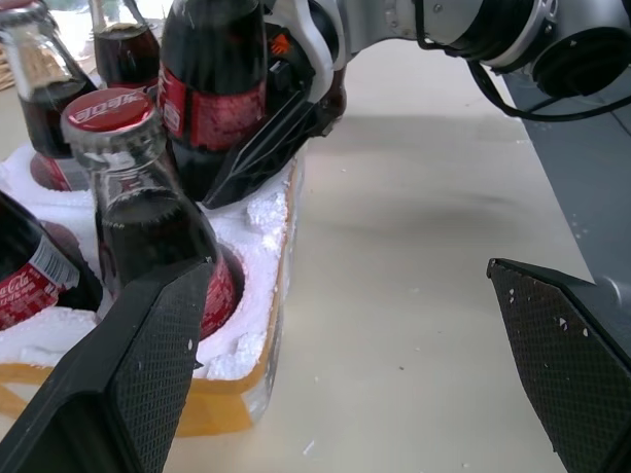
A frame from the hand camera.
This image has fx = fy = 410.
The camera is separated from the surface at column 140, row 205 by 13.2 cm.
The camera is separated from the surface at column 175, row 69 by 17.6 cm.
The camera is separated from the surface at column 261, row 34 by 17.5 cm.
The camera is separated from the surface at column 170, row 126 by 19.6 cm.
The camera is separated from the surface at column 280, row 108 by 19.9 cm.
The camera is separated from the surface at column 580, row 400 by 6.8 cm.
